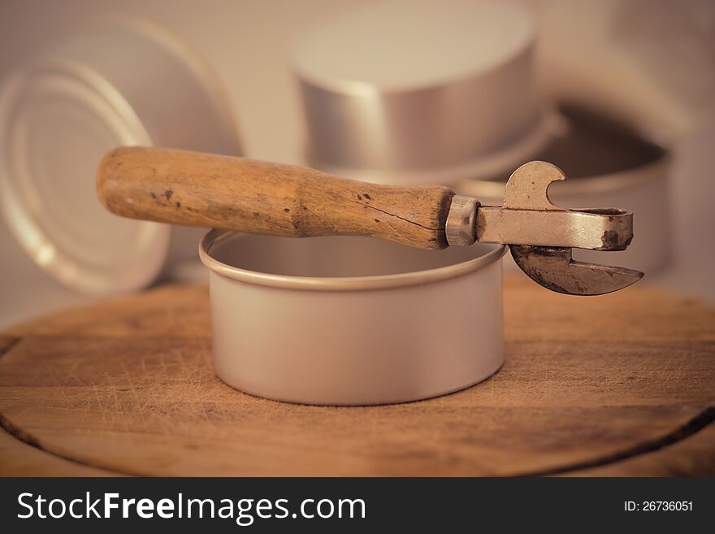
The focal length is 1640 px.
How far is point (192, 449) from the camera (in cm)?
45.8
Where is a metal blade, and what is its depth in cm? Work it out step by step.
Location: (570, 271)
Opposite edges: (512, 256), (637, 280)
Size in the image = sqrt((637 - 512)^2 + (280 - 256)^2) = 127 px
True size: about 3.7 cm
Depth = focal length * true size / size in the image = 1640 * 3.7 / 127 = 47.8 cm
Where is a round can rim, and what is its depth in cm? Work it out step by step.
Location: (337, 281)
Opposite edges: (201, 259), (498, 259)
Size in the image = 498 - 201 = 297 px
True size: about 8.6 cm
Depth = focal length * true size / size in the image = 1640 * 8.6 / 297 = 47.5 cm
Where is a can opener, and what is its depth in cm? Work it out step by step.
Location: (369, 212)
Opposite edges: (101, 175), (625, 245)
Size in the image = sqrt((625 - 101)^2 + (245 - 175)^2) = 529 px
True size: about 15.6 cm
Depth = focal length * true size / size in the image = 1640 * 15.6 / 529 = 48.4 cm
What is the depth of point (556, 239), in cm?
47.1
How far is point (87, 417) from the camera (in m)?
0.484
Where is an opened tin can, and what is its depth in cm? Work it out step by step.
Location: (353, 318)
Opposite edges: (211, 310), (501, 325)
Size in the image = sqrt((501 - 211)^2 + (325 - 310)^2) = 290 px
True size: about 8.5 cm
Depth = focal length * true size / size in the image = 1640 * 8.5 / 290 = 48.1 cm
